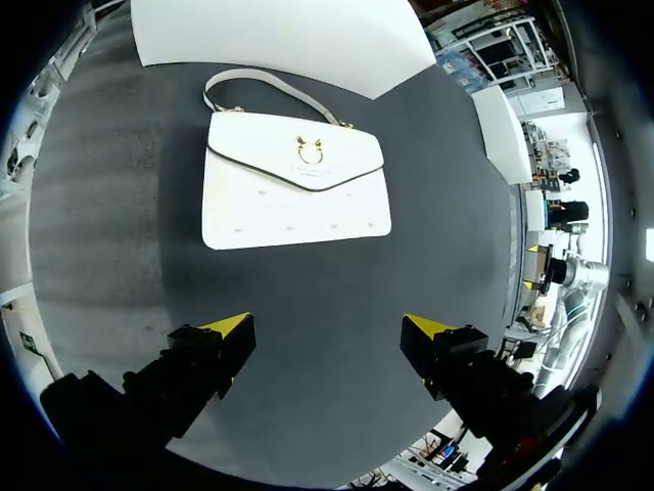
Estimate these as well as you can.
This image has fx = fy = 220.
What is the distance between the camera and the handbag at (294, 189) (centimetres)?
Somewhere near 19.0 cm.
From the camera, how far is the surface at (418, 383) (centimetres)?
41.4 cm, roughly.
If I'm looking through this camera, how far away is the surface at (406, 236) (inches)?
It's 13.9 in away.
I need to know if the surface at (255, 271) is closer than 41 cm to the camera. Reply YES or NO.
YES
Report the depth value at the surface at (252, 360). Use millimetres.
About 235 mm from the camera.
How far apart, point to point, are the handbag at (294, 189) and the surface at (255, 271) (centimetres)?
~10.6 cm
